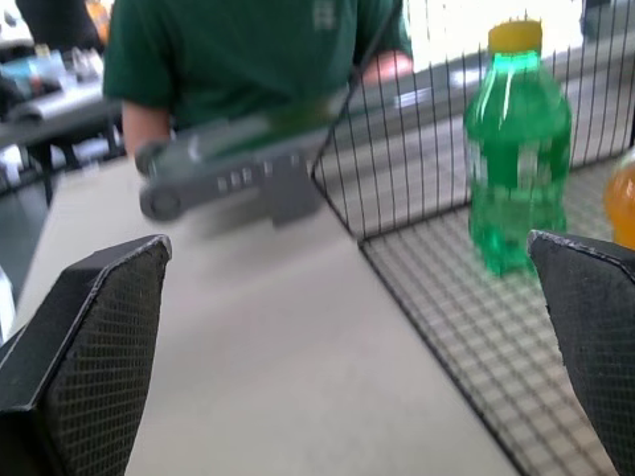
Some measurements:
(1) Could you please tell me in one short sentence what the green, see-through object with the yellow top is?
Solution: It is a plastic bottle.
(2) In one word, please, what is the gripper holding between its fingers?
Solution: Nothing
(3) Which is nearer to us in this shot, the spot at pixel (550,455) or the spot at pixel (629,401)?
Solution: the spot at pixel (629,401)
(4) depth check: the spot at pixel (369,417) vs the spot at pixel (143,49), which is farther
Solution: the spot at pixel (143,49)
(5) Which one is more distant from the lens: the spot at pixel (541,188) or the green shirt at (255,23)?
Solution: the green shirt at (255,23)
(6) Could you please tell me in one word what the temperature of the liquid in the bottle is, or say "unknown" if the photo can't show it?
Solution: Unknown
